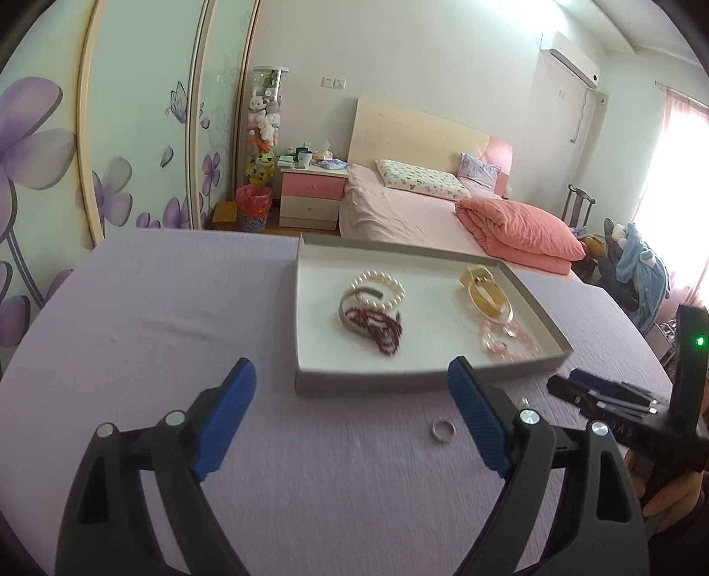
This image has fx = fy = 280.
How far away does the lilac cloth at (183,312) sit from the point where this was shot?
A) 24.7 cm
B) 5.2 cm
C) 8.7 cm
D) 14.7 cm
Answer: A) 24.7 cm
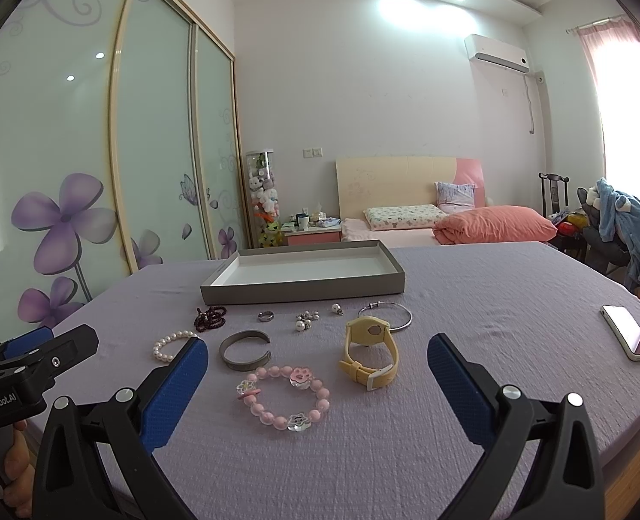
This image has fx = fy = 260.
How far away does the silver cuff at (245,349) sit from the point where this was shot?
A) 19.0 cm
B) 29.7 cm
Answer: B) 29.7 cm
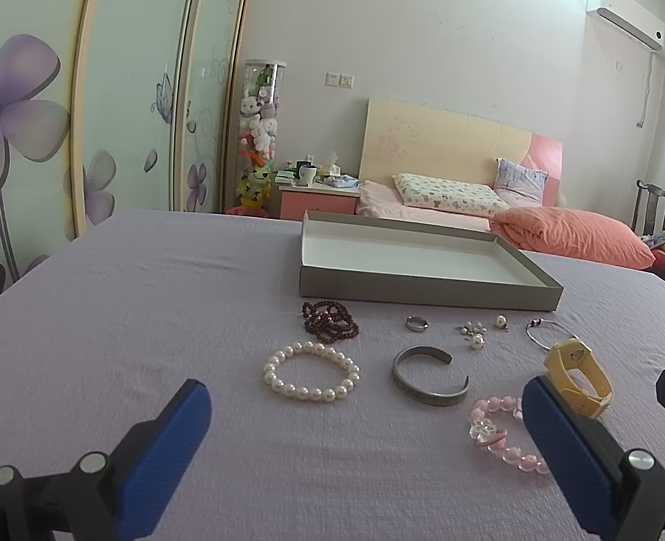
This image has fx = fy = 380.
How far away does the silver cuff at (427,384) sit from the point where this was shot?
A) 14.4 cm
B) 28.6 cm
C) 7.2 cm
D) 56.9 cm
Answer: B) 28.6 cm
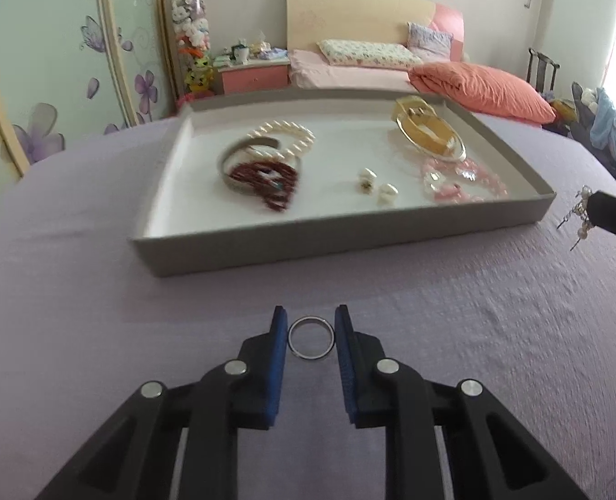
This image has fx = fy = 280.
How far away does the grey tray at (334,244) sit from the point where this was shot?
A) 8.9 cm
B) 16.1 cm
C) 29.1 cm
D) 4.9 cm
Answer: B) 16.1 cm
